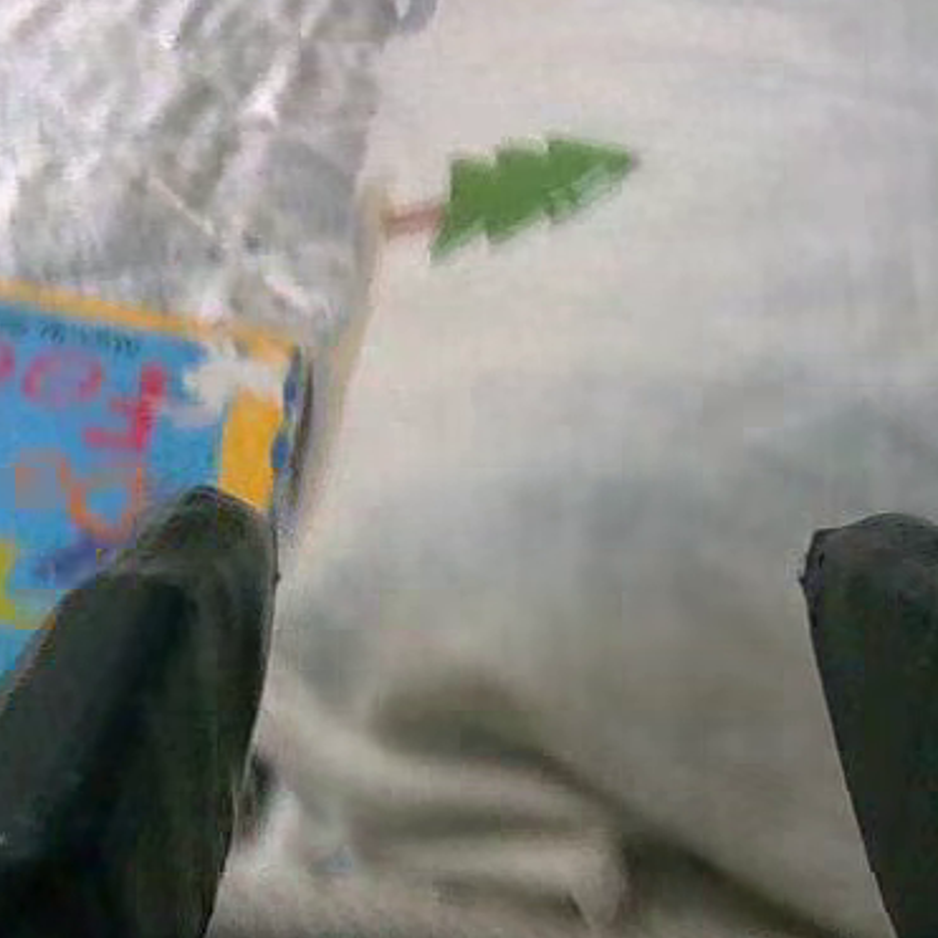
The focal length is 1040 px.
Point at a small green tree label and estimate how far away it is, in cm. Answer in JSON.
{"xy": [529, 180], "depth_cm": 23.1}
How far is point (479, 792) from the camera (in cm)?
21.0
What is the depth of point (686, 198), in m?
0.21
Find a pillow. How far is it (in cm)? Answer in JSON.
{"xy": [924, 256], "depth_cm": 18.8}
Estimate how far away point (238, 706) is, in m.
0.09
